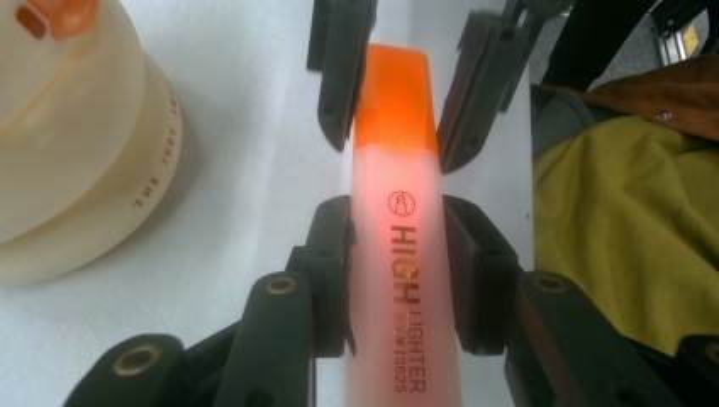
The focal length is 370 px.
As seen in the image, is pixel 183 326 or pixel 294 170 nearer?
pixel 183 326

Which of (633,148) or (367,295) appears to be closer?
(367,295)

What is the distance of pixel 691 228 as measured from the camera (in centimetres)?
21.1

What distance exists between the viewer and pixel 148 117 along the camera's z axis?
0.12 meters

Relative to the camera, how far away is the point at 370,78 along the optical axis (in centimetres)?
9.5

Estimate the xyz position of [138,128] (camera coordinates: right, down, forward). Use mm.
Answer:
(-71, -24, 118)

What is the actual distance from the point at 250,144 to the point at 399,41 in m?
0.09

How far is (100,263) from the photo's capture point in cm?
13.7

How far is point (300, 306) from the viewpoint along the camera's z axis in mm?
61

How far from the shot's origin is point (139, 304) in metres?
0.13

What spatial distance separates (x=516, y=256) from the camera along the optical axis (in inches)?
2.81

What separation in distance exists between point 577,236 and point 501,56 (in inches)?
7.37

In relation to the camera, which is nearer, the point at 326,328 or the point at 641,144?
the point at 326,328

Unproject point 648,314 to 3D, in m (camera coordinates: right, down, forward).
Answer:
(0.155, 0.060, 0.196)

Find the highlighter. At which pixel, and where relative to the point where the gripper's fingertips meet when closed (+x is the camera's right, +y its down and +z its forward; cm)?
(407, 255), offset (0.0, 0.3, -3.7)

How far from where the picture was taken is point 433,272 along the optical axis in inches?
2.97

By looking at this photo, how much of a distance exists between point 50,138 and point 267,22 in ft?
0.40
